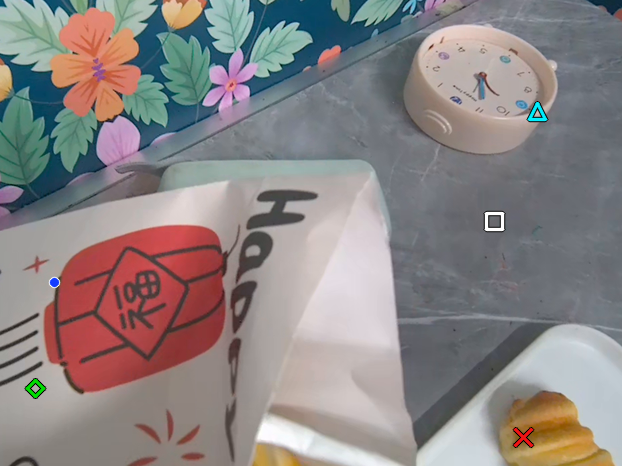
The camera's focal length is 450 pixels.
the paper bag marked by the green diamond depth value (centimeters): 13.1
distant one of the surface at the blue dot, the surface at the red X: surface at the red X
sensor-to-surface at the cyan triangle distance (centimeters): 43.0
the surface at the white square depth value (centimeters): 40.6
